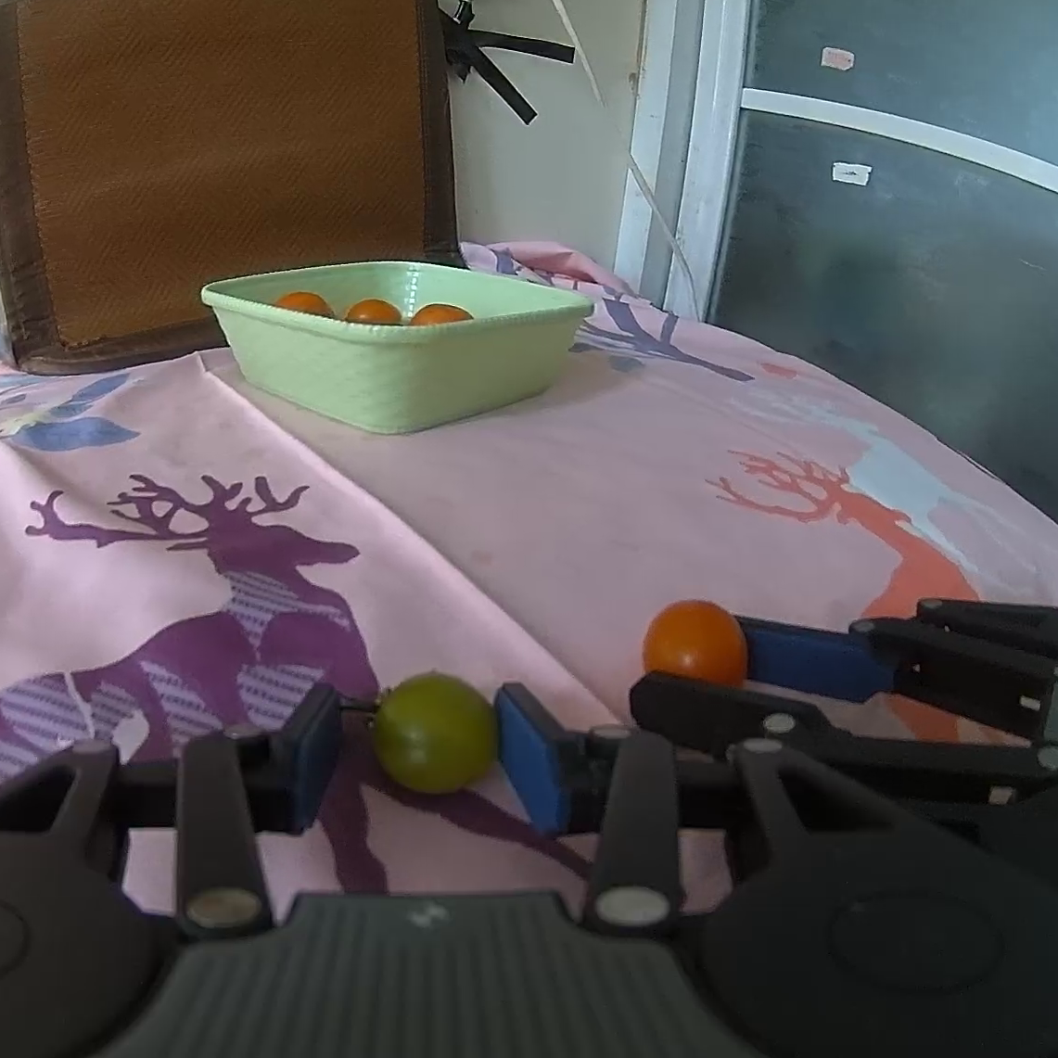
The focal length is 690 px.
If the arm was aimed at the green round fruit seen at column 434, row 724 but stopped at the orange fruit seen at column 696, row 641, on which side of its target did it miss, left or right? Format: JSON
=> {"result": "right"}
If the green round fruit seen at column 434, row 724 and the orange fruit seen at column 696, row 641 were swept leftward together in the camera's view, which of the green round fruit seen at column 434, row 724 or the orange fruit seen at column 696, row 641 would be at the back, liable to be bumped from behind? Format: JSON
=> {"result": "the orange fruit"}
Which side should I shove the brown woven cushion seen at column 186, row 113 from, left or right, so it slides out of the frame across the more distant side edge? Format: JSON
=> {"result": "left"}
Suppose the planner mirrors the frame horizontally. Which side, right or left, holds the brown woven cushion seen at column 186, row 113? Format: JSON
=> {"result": "right"}
